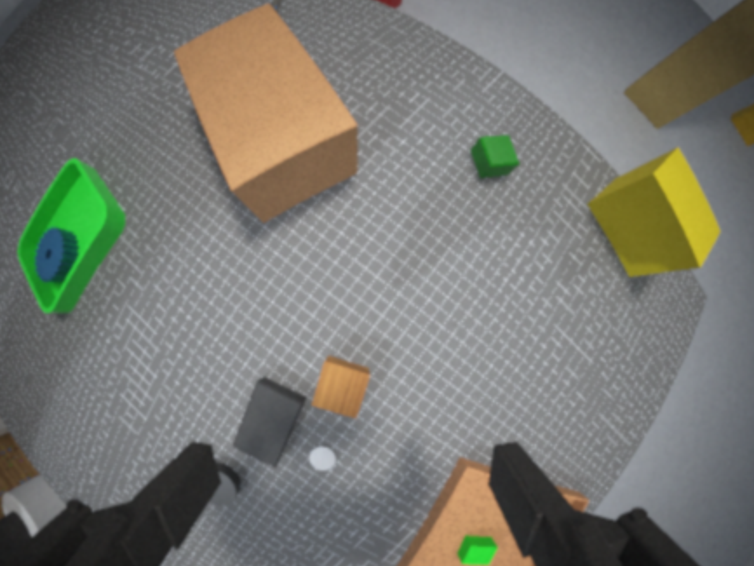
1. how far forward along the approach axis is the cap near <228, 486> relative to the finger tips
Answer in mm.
~94 millimetres
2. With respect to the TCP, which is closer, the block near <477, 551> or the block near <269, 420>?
The block near <269, 420>
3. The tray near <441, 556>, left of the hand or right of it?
Right
